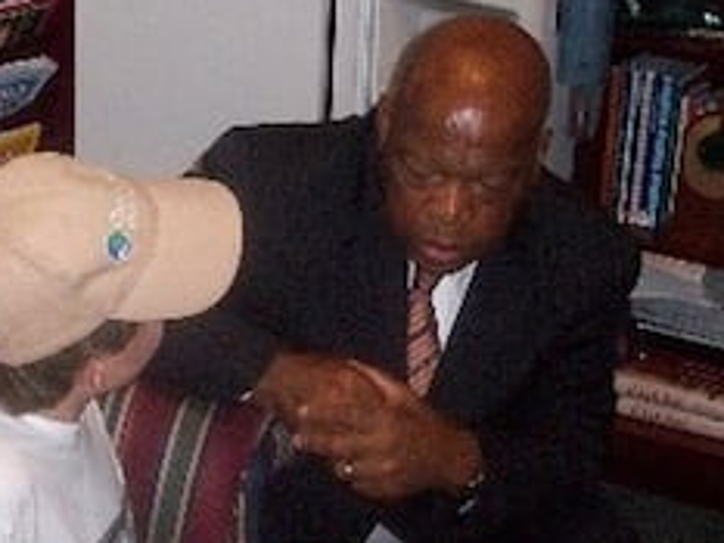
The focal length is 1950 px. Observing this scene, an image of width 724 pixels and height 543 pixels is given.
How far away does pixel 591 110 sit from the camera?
3.59 metres

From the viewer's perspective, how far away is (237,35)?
3.26 m

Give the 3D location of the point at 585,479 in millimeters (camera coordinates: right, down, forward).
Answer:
(282, 263, 2484)

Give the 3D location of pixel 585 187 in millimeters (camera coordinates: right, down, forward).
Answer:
(418, -157, 3695)

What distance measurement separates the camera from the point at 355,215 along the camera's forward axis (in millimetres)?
2408

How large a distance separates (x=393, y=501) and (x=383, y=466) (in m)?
0.21

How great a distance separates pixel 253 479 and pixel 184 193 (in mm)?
402

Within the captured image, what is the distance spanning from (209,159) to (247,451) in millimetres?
470

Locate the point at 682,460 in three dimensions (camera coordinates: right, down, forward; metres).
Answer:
(0.59, 0.35, 3.64)

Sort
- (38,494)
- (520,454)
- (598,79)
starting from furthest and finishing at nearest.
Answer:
(598,79) → (520,454) → (38,494)

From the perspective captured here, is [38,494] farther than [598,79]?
No

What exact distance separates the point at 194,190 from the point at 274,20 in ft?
4.27

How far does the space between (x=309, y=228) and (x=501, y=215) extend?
10.1 inches

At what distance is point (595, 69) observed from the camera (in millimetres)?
3501

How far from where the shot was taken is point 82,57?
338 cm

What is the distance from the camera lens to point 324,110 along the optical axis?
10.8 feet

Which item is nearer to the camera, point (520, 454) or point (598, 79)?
point (520, 454)

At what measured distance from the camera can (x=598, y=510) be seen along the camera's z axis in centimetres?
258

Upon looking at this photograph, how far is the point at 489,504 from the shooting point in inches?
94.1

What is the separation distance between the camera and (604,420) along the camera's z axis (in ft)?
8.23

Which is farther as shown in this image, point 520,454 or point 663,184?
point 663,184

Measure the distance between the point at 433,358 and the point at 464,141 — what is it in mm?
323

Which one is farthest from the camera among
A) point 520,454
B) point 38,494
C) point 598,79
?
point 598,79
